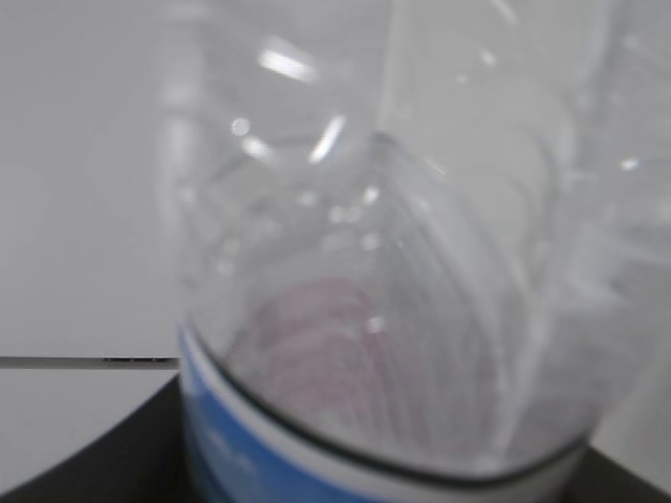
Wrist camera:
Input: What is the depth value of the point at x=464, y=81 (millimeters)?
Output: 360 millimeters.
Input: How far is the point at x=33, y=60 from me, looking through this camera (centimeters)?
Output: 33.9 centimeters.
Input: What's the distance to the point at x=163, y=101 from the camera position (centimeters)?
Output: 34.6 centimeters.
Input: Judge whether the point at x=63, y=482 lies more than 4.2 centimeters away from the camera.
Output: Yes.
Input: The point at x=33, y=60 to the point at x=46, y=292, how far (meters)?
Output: 0.151 meters.
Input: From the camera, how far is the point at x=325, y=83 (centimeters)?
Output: 34.3 centimeters.
